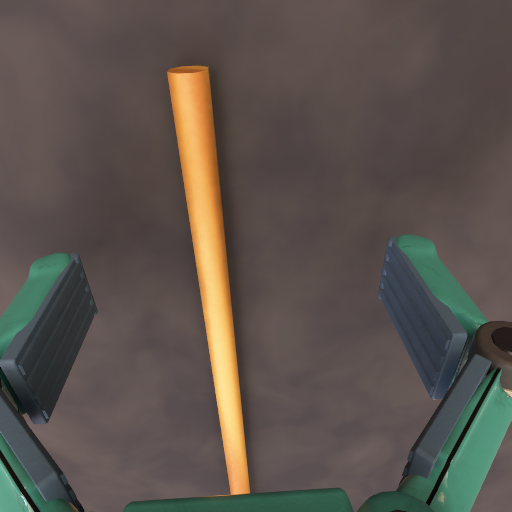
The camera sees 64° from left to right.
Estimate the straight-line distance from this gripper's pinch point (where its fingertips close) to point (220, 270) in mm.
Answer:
13

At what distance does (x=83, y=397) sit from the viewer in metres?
0.198

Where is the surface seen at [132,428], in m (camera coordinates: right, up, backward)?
(-0.064, -0.090, -0.213)

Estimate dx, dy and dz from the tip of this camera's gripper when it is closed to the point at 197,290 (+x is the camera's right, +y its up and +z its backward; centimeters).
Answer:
(-1.7, -0.8, -2.9)

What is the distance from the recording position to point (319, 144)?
13.5 centimetres

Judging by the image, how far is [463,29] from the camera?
11.8cm

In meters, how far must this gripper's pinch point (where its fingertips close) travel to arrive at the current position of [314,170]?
0.044

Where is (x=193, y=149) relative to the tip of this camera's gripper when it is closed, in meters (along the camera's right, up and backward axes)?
(-0.012, 0.037, 0.014)

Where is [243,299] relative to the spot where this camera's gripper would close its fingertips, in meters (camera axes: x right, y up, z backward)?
(0.001, -0.012, -0.033)

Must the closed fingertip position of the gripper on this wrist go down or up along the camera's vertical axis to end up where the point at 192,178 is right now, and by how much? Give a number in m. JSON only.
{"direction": "up", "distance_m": 0.030}

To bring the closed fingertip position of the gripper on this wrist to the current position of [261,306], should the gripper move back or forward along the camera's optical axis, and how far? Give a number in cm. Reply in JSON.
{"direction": "forward", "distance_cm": 3.6}

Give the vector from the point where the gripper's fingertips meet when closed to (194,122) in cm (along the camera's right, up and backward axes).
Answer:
(-1.1, 4.4, 1.9)

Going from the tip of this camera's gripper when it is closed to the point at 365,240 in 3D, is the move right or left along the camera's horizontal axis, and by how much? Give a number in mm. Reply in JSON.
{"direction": "right", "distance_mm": 48}

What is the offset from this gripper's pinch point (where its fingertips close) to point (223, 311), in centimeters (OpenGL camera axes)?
(-0.6, -1.6, -2.2)

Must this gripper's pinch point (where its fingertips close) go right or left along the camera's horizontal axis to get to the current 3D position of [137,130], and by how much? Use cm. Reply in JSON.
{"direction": "left", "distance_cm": 3.1}

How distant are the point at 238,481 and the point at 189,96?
204mm

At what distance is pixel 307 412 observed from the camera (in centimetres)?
21.4

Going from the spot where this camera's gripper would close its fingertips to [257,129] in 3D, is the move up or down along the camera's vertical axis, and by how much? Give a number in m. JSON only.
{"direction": "up", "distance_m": 0.046}
